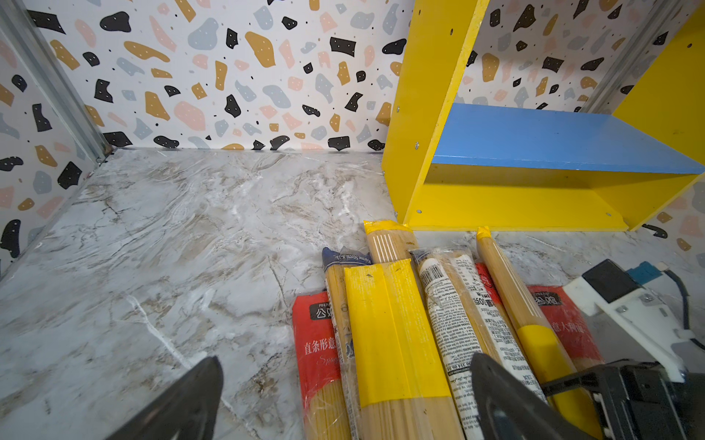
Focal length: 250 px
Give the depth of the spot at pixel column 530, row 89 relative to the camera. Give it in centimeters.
approximately 61.5cm
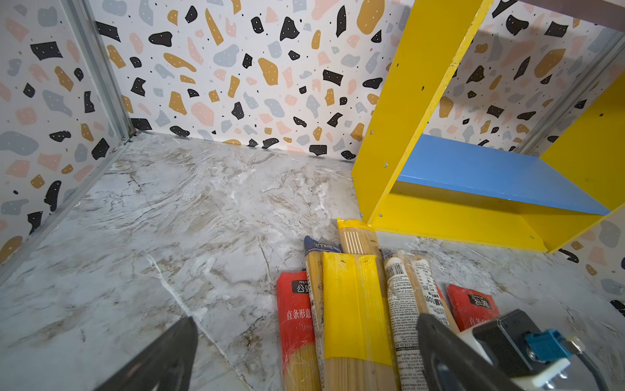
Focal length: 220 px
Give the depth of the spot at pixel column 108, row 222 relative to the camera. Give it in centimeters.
approximately 38.2cm
